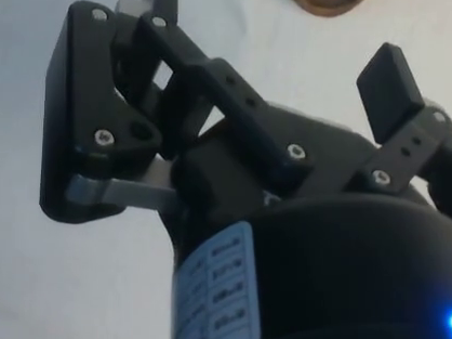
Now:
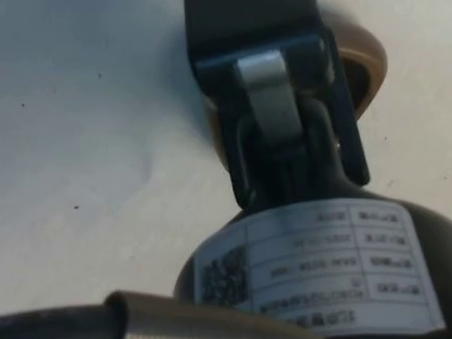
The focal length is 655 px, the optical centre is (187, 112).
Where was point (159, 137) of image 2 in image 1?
out of view
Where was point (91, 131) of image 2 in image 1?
out of view
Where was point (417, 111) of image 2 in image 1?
out of view
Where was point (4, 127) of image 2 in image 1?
out of view
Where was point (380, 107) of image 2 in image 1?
out of view
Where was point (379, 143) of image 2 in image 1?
out of view
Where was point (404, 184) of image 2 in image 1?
out of view
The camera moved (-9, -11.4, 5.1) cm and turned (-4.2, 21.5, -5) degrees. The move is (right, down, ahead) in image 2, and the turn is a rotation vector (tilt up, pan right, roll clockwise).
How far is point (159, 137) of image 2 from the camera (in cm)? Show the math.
Same point in image 1: out of view, so can't triangulate
Estimated depth ≈ 31.5 cm
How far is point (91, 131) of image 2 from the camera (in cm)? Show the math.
Same point in image 1: out of view, so can't triangulate
Estimated depth ≈ 30.7 cm
